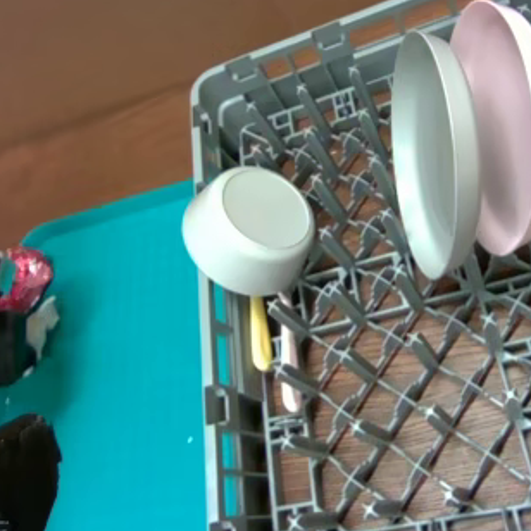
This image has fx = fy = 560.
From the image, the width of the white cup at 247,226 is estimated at 107 millimetres.
